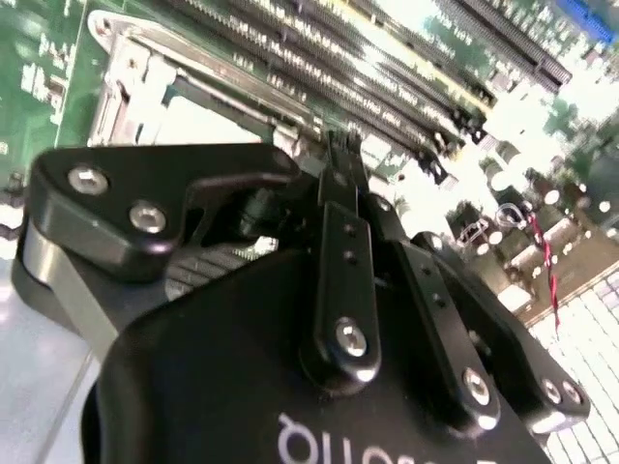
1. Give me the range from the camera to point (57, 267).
7.5 cm
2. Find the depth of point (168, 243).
7.3 cm
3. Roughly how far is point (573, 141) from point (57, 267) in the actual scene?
18.7 cm
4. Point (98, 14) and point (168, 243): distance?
9.9 cm
